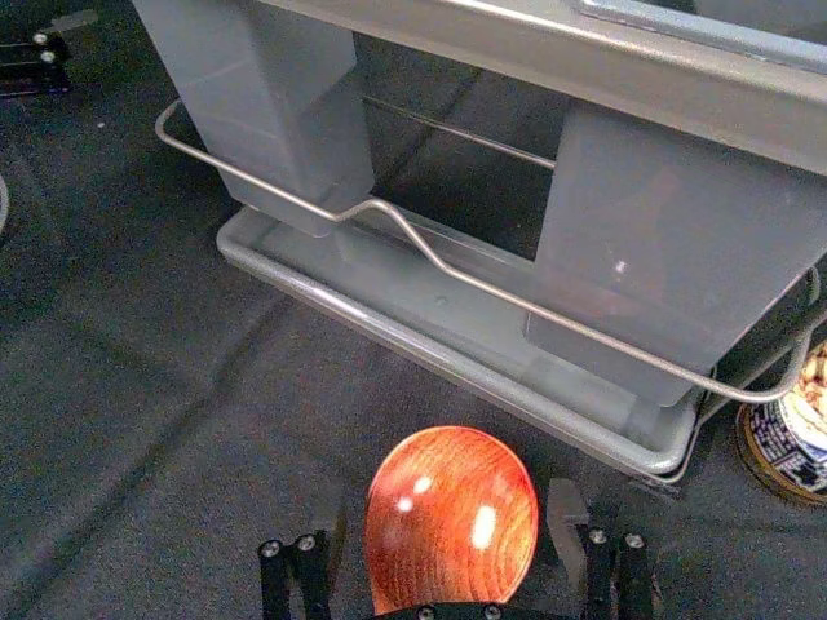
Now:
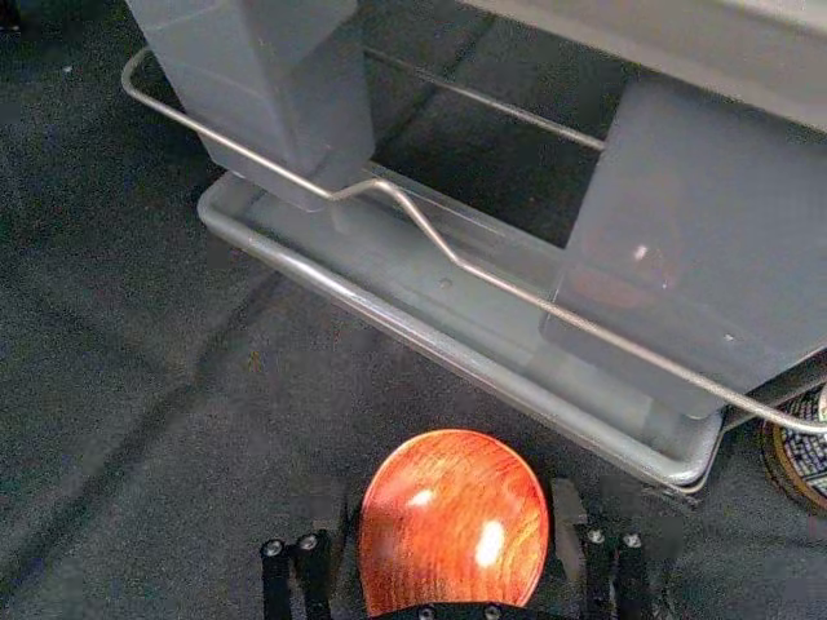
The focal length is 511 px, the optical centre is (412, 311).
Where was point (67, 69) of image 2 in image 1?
[100, 124]
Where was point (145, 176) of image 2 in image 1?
[168, 214]
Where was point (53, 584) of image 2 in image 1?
[82, 581]
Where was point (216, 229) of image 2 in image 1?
[233, 258]
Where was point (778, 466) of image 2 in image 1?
[751, 456]
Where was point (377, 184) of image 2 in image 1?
[375, 203]
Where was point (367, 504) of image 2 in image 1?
[371, 498]
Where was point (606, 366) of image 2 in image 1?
[583, 362]
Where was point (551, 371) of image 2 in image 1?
[538, 376]
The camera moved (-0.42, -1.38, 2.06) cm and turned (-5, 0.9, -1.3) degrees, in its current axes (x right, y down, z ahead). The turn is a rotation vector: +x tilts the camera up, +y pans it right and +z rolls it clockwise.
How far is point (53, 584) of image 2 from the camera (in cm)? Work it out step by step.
In image 1: (82, 581)
Lens distortion: small
Without the rotation = (82, 581) rotated by (5, -0.9, 1.3) degrees = (79, 521)
Shift in y = 521 - 584 = -63 px
Pixels from centre = 521 - 311 = 210 px
Depth = (focal length · move down - pixels from centre · move ahead) / shift = (511 · (-1.38) - 210 · 2.06) / (-63) = (-705.18 - 432.6) / (-63) = -1137.78 / (-63) = 18.1 cm
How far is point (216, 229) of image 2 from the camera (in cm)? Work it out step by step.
In image 1: (233, 258)
Lens distortion: small
Without the rotation = (233, 258) rotated by (5, -0.9, 1.3) degrees = (223, 208)
Shift in y = 208 - 229 = -21 px
Pixels from centre = 208 - 311 = -103 px
Depth = (focal length · move down - pixels from centre · move ahead) / shift = (511 · (-1.38) - (-103) · 2.06) / (-21) = (-705.18 - (-212.18)) / (-21) = -493 / (-21) = 23.5 cm
